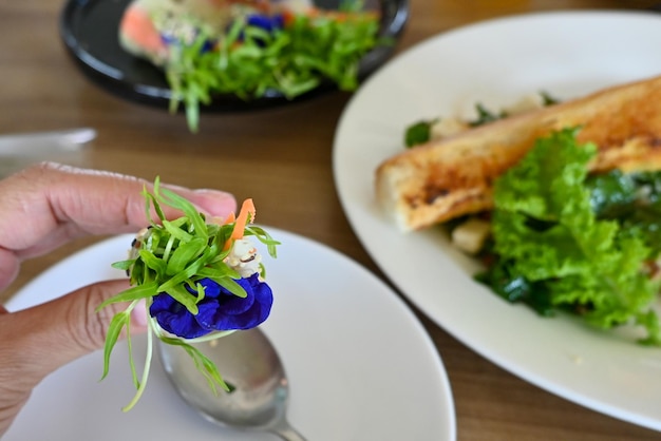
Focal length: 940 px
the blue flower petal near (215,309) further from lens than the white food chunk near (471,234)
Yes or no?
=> no
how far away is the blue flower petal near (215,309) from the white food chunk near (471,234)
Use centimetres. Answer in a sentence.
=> The 3D distance between the white food chunk near (471,234) and the blue flower petal near (215,309) comes to 19.6 centimetres.
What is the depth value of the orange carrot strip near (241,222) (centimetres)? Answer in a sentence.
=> The camera is separated from the orange carrot strip near (241,222) by 25.3 centimetres.
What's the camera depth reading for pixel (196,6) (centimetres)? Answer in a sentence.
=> The estimated depth of pixel (196,6) from the camera is 59.2 centimetres.
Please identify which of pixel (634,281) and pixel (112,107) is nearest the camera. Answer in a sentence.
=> Out of pixel (634,281) and pixel (112,107), closest to the camera is pixel (634,281).
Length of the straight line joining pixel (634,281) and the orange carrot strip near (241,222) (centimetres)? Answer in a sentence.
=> The orange carrot strip near (241,222) lies at a distance from pixel (634,281) of about 20.9 centimetres.
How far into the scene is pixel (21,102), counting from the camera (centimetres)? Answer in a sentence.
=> Pixel (21,102) has a depth from the camera of 54.2 centimetres.
